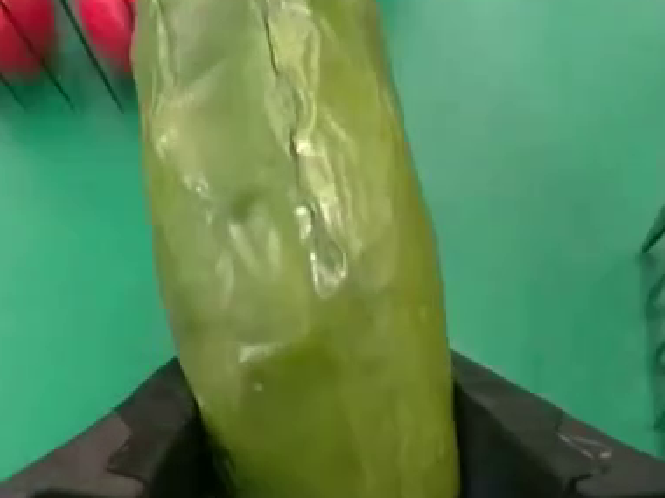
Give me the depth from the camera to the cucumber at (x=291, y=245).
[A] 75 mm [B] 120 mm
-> [A] 75 mm
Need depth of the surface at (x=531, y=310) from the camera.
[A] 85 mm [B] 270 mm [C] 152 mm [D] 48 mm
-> [B] 270 mm
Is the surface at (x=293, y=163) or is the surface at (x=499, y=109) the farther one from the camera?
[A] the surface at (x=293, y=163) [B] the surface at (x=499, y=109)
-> [B] the surface at (x=499, y=109)
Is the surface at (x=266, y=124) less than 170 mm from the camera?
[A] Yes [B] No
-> [A] Yes
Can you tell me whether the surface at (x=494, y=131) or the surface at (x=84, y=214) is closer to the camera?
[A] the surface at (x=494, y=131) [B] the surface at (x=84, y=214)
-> [B] the surface at (x=84, y=214)
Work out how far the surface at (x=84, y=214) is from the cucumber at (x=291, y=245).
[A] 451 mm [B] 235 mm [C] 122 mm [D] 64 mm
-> [B] 235 mm
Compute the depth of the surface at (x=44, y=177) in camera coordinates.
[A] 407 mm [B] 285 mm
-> [B] 285 mm
